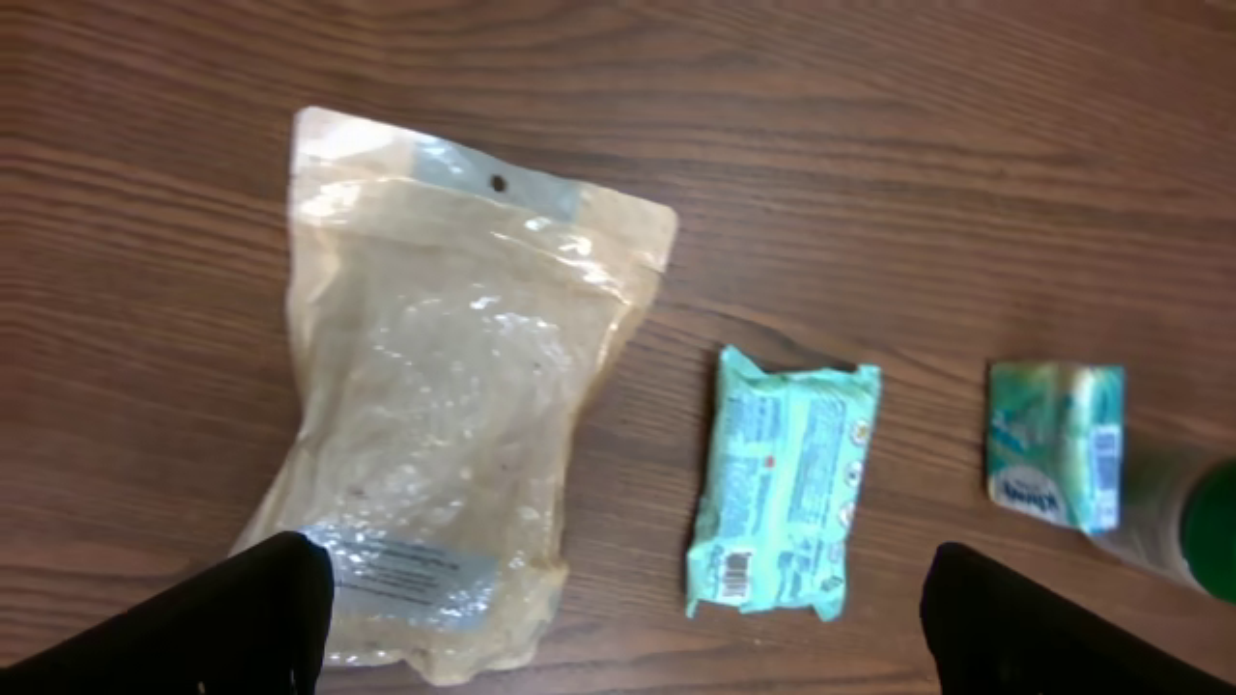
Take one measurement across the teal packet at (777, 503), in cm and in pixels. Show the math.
Actual size ~ 11.7 cm
Edges: (760, 610), (800, 372)
Size in the image = sqrt((800 - 760)**2 + (610 - 372)**2) = 241 px
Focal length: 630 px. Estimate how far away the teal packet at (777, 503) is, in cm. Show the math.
Depth = focal length * actual size / size in the image = 630 * 11.7 / 241 = 30.6 cm
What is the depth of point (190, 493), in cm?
27.2
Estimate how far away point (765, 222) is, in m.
0.303
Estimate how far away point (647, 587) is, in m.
0.307
